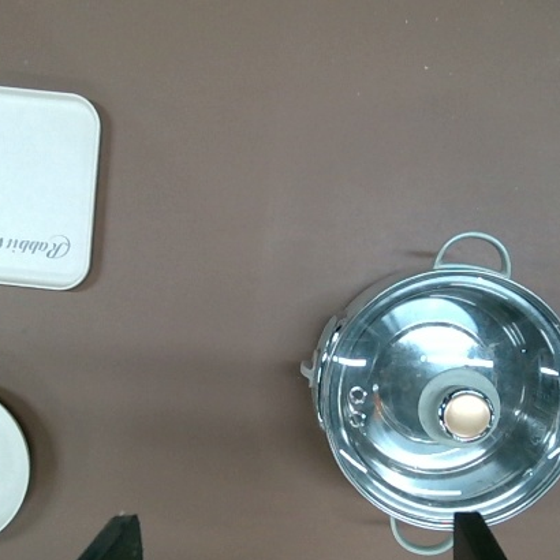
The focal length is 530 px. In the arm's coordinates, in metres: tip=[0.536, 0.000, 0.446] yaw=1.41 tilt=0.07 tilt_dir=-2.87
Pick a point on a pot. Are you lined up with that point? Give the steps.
Pot: at (448, 383)
Going straight down, the gripper lands at: (328, 377)
Gap right in the image ≈ 0.101 m
Gap up in the image ≈ 0.001 m
Image right, in the arm's axes = (cos(yaw), sin(yaw)) = (cos(1.41), sin(1.41)) = (0.160, 0.987)
Image up, in the arm's axes = (-sin(yaw), cos(yaw)) = (-0.987, 0.160)
Move = gap right · image right + gap up · image up = 0.101 · (0.160, 0.987) + 0.001 · (-0.987, 0.160) = (0.015, 0.100) m
New position = tip + move = (0.536, 0.000) + (0.015, 0.100) = (0.551, 0.100) m
Distance to move = √(0.015² + 0.100²) = 0.101 m
Lined up (within 0.02 m)? 0.101 ≥ 0.02, so no
